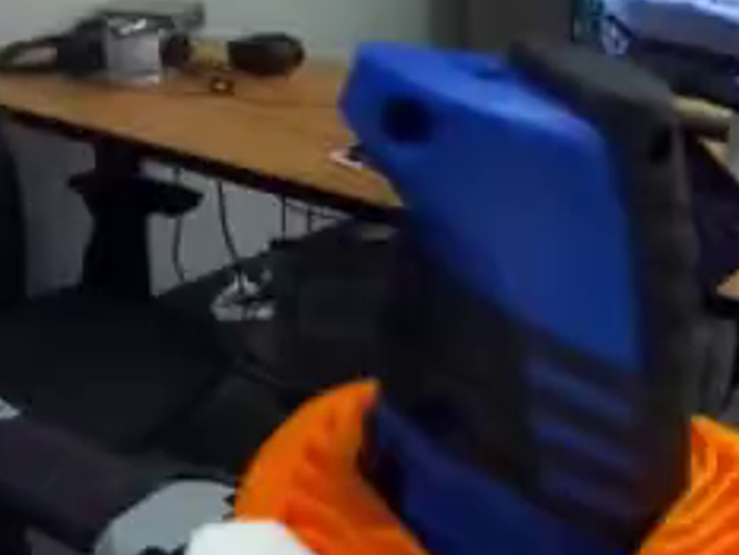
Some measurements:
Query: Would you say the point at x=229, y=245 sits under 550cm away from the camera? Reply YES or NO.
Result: YES.
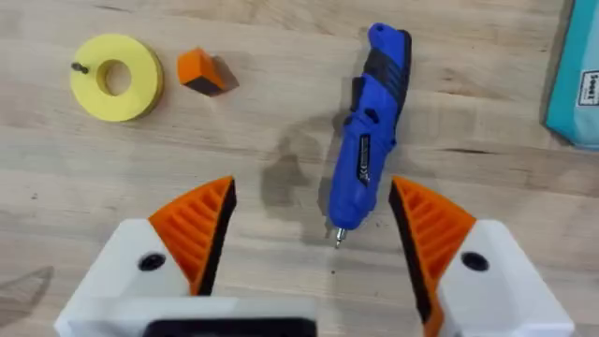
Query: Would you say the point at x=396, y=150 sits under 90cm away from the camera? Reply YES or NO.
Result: YES.
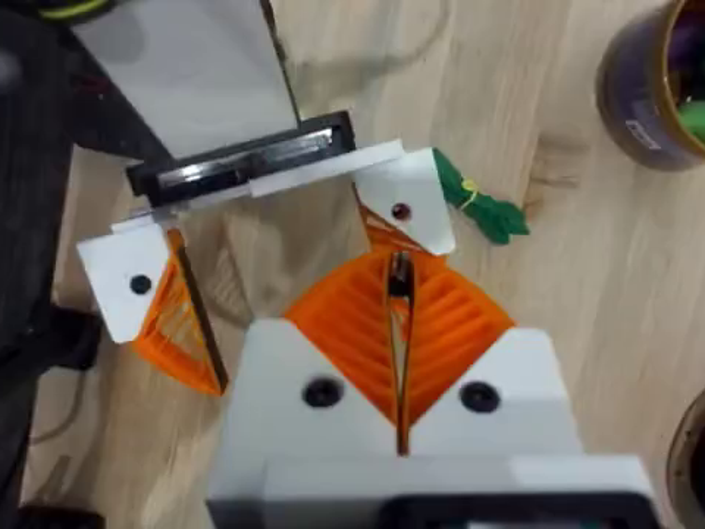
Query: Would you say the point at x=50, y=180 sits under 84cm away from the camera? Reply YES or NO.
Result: NO.
